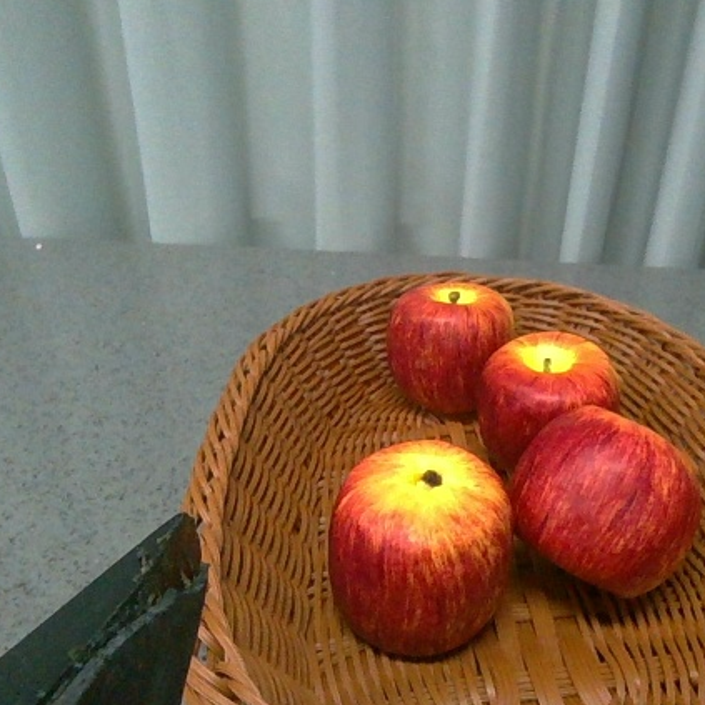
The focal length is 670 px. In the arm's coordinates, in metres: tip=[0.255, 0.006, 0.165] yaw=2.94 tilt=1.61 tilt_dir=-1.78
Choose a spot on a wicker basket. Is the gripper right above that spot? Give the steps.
Wicker basket: at (582, 679)
Spot straight below the gripper: below the image
Error right in the image: about 0.058 m
Error up in the image: about 0.077 m
Image right, in the arm's axes = (cos(yaw), sin(yaw)) = (cos(2.94), sin(2.94)) = (-0.980, 0.200)
Image up, in the arm's axes = (-sin(yaw), cos(yaw)) = (-0.200, -0.980)
Move = error right * image right + error up * image up = 0.058 * (-0.980, 0.200) + 0.077 * (-0.200, -0.980) = (-0.072, -0.064) m
New position = tip + move = (0.255, 0.006) + (-0.072, -0.064) = (0.183, -0.058) m
Length of the move = sqrt((-0.072)^2 + (-0.064)^2) = 0.096 m
Lined up (within 0.02 m)? 0.096 >= 0.02, so no
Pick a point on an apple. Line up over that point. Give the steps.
Apple: at (419, 529)
Spot straight below the gripper: below the image
Error right in the image: about -0.003 m
Error up in the image: about 0.089 m
Image right, in the arm's axes = (cos(yaw), sin(yaw)) = (cos(2.94), sin(2.94)) = (-0.980, 0.200)
Image up, in the arm's axes = (-sin(yaw), cos(yaw)) = (-0.200, -0.980)
Move = error right * image right + error up * image up = -0.003 * (-0.980, 0.200) + 0.089 * (-0.200, -0.980) = (-0.015, -0.088) m
New position = tip + move = (0.255, 0.006) + (-0.015, -0.088) = (0.240, -0.082) m
Length of the move = sqrt((-0.015)^2 + (-0.088)^2) = 0.089 m
Lined up already (within 0.02 m)? 0.089 >= 0.02, so no
